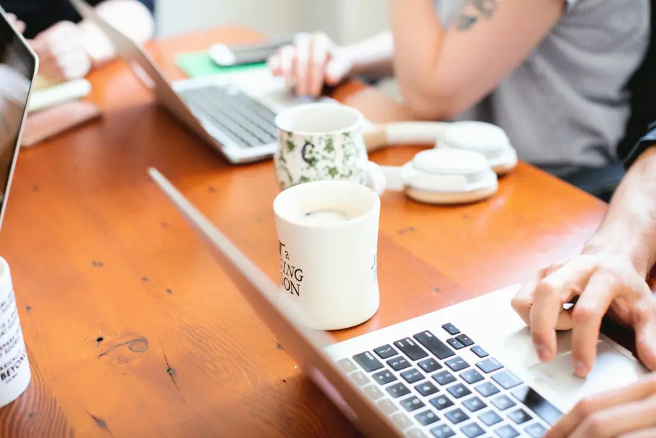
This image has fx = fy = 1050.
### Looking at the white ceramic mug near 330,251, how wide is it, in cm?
8.0 cm.

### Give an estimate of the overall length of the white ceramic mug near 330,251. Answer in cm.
12.1 cm.

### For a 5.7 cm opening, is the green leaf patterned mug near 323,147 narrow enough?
No.

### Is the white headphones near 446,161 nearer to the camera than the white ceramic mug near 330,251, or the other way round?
The white ceramic mug.

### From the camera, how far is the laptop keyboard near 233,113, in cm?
130.1 cm.

